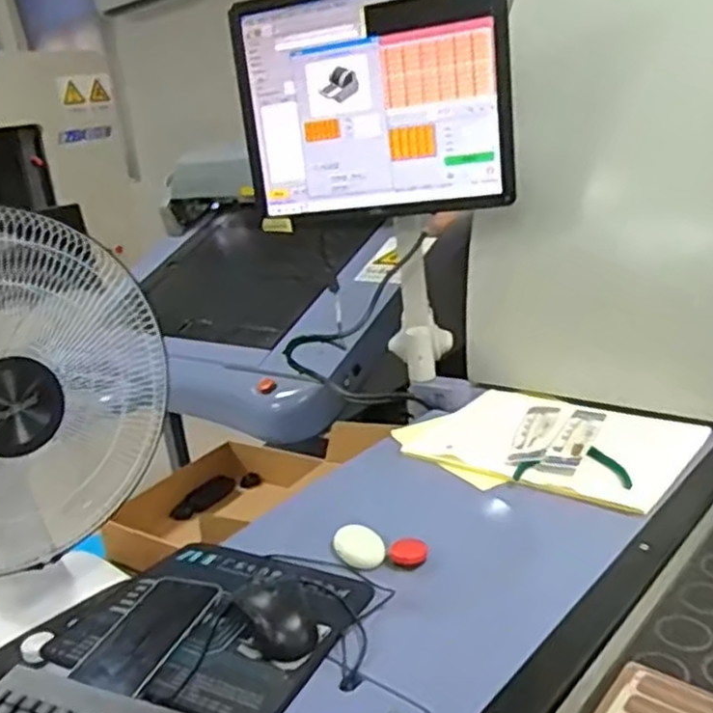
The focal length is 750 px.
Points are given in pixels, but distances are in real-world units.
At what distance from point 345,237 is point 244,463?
0.872 m

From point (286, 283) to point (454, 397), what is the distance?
125.7cm

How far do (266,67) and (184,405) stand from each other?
1.148 meters

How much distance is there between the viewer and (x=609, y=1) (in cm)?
104.2

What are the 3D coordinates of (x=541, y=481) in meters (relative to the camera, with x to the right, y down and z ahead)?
(0.215, 0.148, 0.887)

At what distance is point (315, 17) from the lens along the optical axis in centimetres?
105.5

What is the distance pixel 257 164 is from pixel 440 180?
28.7 cm

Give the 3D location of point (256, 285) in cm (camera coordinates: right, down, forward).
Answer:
(-32.2, -22.6, 236.8)

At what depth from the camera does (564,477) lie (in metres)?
0.886

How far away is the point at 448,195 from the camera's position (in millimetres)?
1065

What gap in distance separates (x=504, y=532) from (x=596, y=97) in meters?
0.655

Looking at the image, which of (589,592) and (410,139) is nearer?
(589,592)

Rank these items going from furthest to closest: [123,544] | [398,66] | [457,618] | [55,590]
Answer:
[123,544]
[55,590]
[398,66]
[457,618]

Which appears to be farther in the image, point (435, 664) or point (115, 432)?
point (115, 432)

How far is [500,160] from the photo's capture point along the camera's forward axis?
103.3 centimetres

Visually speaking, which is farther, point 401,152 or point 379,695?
point 401,152

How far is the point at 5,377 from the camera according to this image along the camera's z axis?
3.019ft

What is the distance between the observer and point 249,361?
199.9cm

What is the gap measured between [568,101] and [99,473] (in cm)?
86.1

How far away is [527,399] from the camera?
1120 millimetres

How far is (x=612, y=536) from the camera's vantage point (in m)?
0.783

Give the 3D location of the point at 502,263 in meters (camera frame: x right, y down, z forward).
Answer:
(0.228, -0.146, 1.205)

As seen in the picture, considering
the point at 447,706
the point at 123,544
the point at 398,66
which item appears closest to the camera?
the point at 447,706
